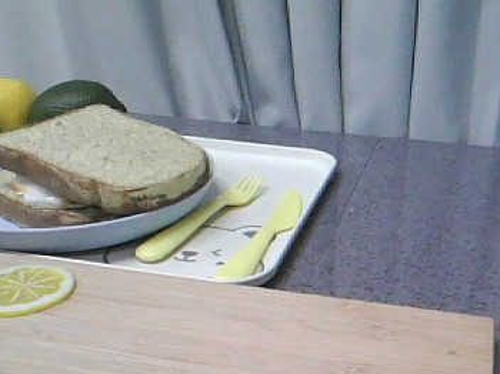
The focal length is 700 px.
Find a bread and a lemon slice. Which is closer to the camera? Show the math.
Bread: pixel (109, 160), depth: about 50.7 cm
Lemon slice: pixel (20, 290), depth: about 42.7 cm
Comparison: 42.7 < 50.7
Closer: lemon slice
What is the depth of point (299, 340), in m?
0.39
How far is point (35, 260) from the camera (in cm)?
46.5
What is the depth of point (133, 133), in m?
0.55
